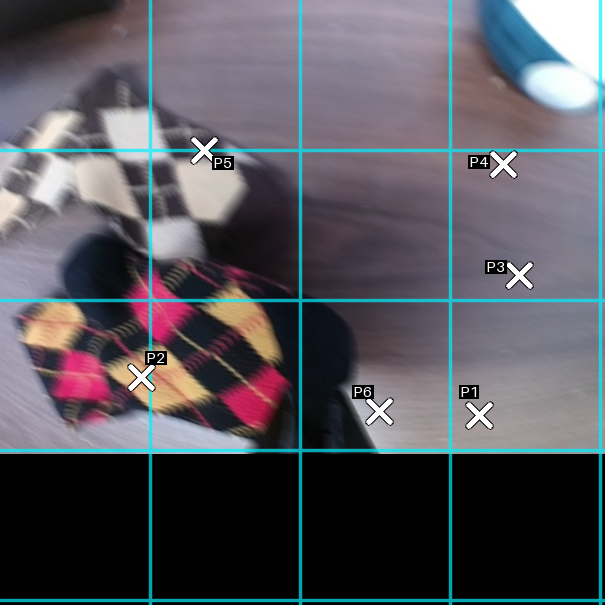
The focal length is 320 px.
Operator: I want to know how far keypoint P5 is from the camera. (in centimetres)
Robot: About 16.1 centimeters from the camera.
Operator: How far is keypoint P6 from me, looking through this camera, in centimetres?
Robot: About 14.4 centimeters.
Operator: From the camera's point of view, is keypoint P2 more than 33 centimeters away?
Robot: no
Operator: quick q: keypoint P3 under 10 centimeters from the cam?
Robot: no
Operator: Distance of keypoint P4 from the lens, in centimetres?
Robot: Its depth is about 15.6 centimeters.
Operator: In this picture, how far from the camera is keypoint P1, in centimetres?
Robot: Its depth is about 14.0 centimeters.
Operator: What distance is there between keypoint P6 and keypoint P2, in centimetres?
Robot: They're about 12.7 centimeters apart.
